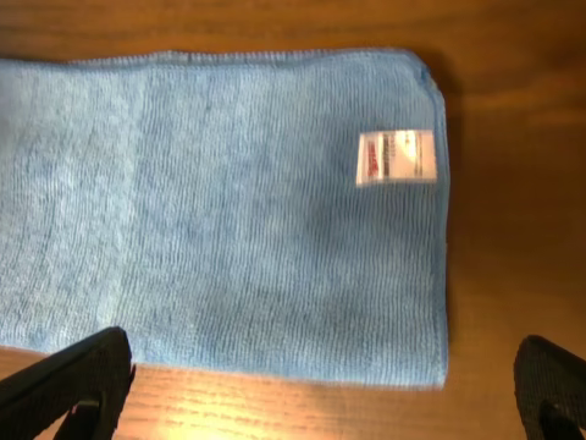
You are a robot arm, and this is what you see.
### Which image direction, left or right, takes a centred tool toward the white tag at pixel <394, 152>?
Right

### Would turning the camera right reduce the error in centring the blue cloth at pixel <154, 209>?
No

